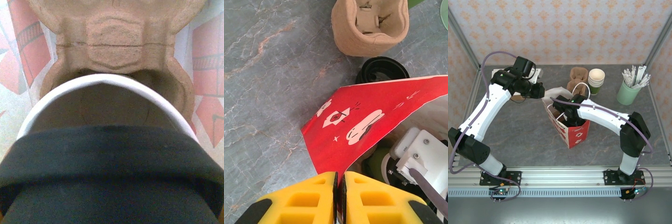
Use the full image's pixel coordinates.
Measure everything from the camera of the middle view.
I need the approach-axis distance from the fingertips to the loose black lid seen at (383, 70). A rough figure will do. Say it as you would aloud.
twenty-eight centimetres

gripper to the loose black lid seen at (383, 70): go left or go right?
right

